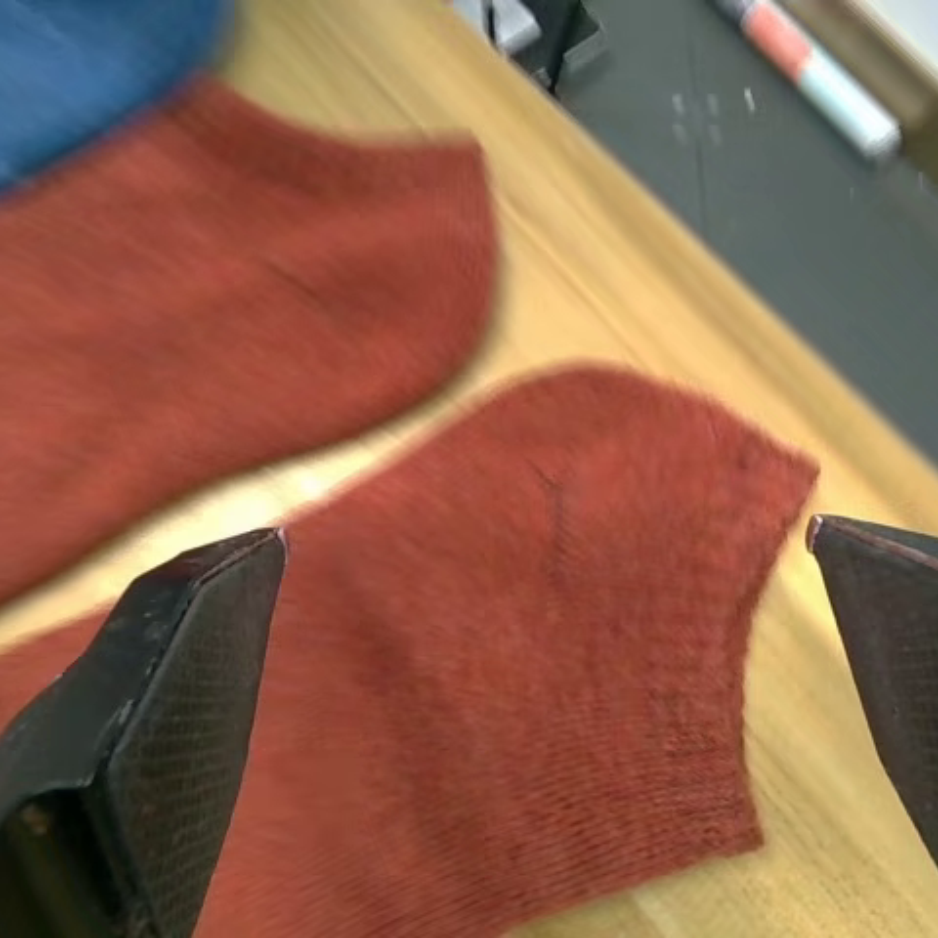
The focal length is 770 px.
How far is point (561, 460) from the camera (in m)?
0.190
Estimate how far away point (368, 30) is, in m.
0.204
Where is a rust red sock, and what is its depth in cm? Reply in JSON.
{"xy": [231, 288], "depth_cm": 19.2}
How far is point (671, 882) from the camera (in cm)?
16.1
